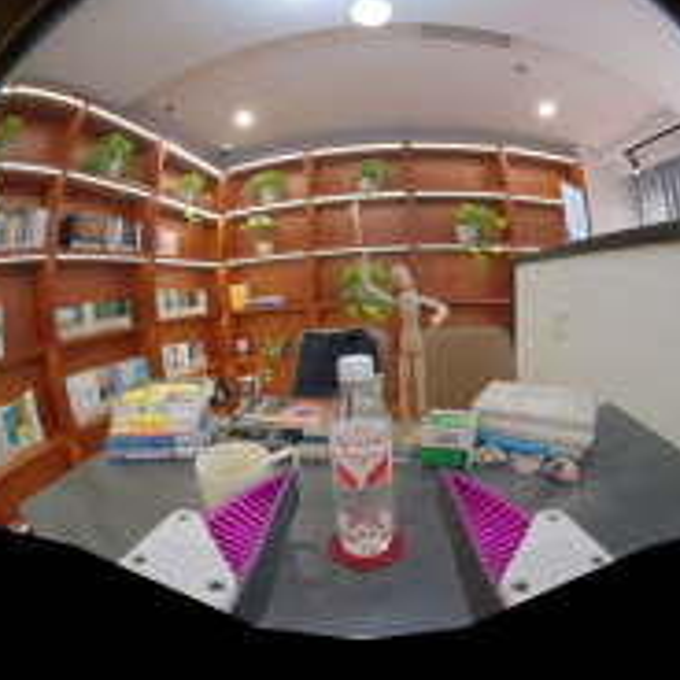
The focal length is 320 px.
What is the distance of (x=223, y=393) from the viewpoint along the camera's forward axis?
2744mm

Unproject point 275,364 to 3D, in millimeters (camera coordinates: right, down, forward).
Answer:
(-545, 199, 2680)

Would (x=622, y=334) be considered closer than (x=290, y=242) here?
Yes

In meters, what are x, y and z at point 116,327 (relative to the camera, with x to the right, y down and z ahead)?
(-1.314, -0.082, 1.551)

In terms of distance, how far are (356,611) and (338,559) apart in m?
0.078

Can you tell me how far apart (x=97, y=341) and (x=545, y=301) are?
2225mm

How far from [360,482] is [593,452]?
1.487 feet

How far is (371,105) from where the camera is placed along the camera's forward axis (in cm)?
181.9

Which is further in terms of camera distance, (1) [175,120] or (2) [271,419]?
(1) [175,120]

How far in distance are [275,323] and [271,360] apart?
12.27 inches

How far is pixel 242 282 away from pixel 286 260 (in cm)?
44.0

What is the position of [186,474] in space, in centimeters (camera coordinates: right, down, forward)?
(-27.2, 23.2, 48.3)

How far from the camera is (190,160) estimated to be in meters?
2.013

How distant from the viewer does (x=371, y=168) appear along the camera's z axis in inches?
85.88

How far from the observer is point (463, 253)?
2303 millimetres

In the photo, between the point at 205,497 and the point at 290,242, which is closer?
the point at 205,497

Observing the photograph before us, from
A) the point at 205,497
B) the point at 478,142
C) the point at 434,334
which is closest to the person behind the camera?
the point at 205,497

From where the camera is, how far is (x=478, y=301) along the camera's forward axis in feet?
7.470

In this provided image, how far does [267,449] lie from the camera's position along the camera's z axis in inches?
21.86

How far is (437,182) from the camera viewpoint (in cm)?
226.8

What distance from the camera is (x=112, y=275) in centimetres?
161.4

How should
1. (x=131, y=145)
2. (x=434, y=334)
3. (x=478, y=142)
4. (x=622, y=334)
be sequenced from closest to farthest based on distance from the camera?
1. (x=622, y=334)
2. (x=434, y=334)
3. (x=131, y=145)
4. (x=478, y=142)

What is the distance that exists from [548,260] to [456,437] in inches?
33.15
